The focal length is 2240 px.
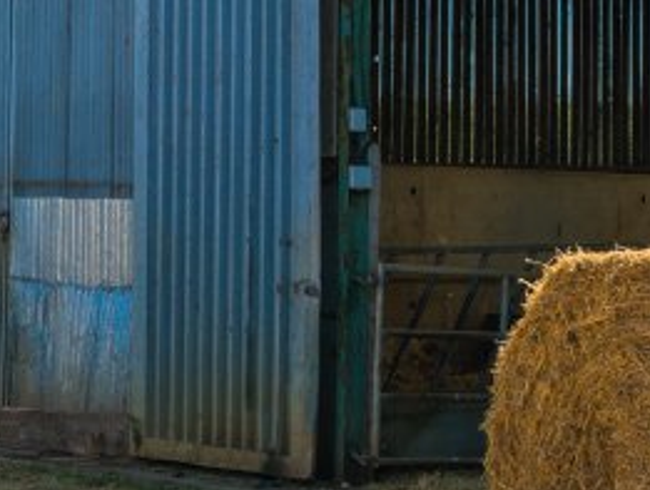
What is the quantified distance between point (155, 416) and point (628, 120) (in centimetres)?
687

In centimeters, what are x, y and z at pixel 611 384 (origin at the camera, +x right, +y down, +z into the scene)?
(98, 48, 762)

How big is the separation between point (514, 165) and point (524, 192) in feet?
1.04

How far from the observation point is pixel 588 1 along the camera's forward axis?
19206 mm

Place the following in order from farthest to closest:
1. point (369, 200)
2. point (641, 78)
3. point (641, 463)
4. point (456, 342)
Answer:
point (641, 78) → point (456, 342) → point (369, 200) → point (641, 463)

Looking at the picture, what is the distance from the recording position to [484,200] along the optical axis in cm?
1800

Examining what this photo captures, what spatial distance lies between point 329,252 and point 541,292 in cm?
562

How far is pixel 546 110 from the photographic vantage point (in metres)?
18.9

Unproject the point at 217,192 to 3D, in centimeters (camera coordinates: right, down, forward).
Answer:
(-66, -32, 1380)

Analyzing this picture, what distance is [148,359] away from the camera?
14272 mm

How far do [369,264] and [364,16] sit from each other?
1.50 metres

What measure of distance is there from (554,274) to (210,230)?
622cm

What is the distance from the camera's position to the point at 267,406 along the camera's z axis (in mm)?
13493

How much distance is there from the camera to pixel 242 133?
44.8 feet

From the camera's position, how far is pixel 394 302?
16774mm

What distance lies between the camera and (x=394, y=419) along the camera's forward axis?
13.9 metres

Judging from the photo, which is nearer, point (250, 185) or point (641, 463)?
point (641, 463)

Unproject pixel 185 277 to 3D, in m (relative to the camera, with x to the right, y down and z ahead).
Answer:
(-0.87, 0.20, 14.02)

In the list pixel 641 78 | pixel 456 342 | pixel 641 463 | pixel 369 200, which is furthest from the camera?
pixel 641 78

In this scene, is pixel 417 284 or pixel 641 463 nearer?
pixel 641 463

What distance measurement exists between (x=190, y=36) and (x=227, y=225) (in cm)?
126

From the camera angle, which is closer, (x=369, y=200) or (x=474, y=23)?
(x=369, y=200)

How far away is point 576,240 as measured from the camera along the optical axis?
738 inches
